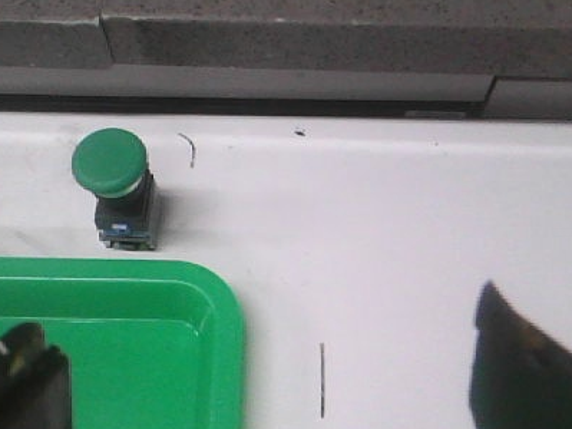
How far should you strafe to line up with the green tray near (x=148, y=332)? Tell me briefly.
Taken left-right from the claw, the green tray near (x=148, y=332) is located 6.0 centimeters left.
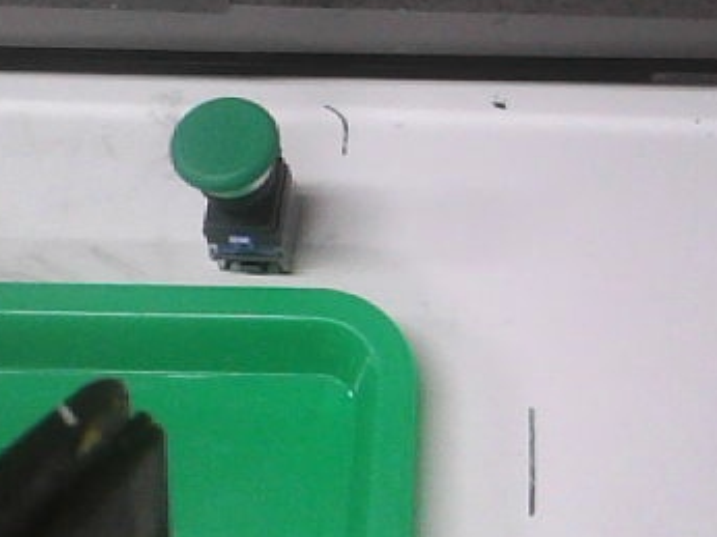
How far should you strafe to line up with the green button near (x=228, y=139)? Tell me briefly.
Taken left-right from the claw, the green button near (x=228, y=139) is located 7.3 centimeters left.
